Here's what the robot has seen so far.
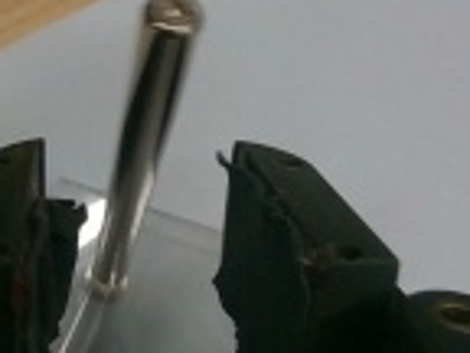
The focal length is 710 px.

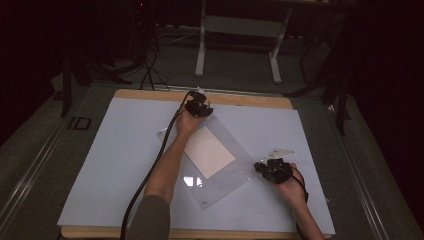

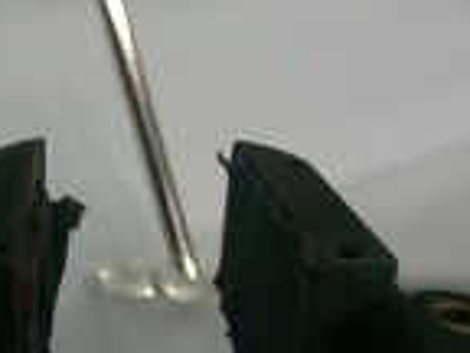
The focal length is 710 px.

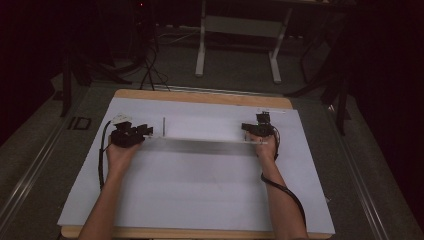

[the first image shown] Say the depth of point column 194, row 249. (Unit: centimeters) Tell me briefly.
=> 13.7 cm or so.
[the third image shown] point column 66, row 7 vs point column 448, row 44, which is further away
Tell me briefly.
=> The more distant is point column 448, row 44.
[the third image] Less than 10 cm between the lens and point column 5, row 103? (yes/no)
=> No.
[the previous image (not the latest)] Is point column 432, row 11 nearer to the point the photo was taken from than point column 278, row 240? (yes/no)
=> No.
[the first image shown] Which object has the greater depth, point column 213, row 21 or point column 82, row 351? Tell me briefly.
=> Point column 213, row 21 lies farther out.
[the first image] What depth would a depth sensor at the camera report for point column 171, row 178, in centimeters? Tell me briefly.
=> Estimated at 14.4 cm.
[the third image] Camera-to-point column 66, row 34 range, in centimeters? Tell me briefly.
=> Somewhere near 23.6 cm.
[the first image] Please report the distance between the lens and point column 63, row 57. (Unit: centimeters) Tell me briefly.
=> 15.2 cm, roughly.
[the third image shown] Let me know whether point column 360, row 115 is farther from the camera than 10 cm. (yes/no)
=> Yes.
